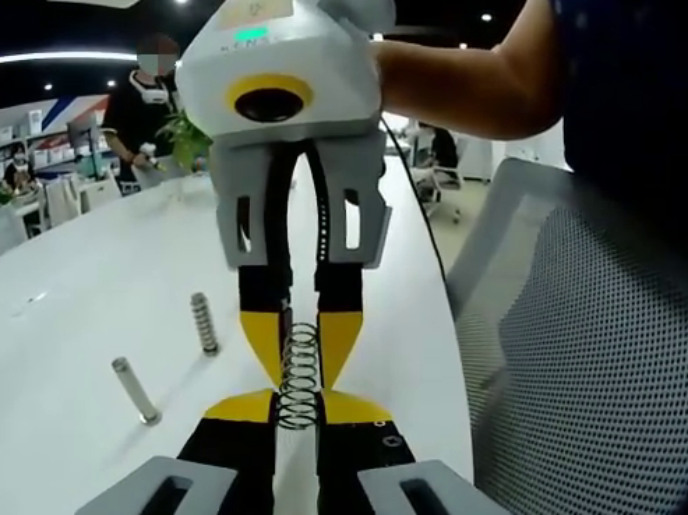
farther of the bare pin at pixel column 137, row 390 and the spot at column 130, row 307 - The spot at column 130, row 307.
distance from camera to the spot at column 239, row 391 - 19.4cm.
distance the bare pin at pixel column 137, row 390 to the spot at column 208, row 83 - 18.2cm.
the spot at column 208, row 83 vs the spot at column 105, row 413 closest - The spot at column 208, row 83.
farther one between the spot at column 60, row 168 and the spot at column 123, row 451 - The spot at column 60, row 168.
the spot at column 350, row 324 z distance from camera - 13.7cm.
